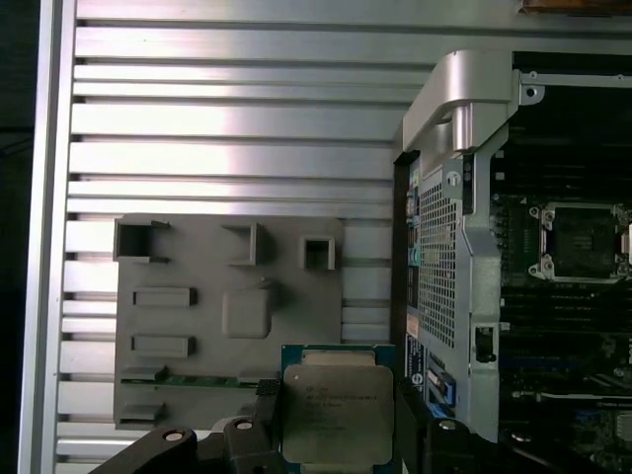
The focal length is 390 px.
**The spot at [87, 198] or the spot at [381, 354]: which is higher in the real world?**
The spot at [381, 354]

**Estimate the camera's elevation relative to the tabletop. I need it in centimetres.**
38.8 cm

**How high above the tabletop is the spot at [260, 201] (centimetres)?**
0.0 cm

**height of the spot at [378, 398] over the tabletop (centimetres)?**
23.6 cm

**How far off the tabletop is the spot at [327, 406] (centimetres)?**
23.5 cm

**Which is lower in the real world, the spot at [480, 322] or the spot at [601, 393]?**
The spot at [601, 393]

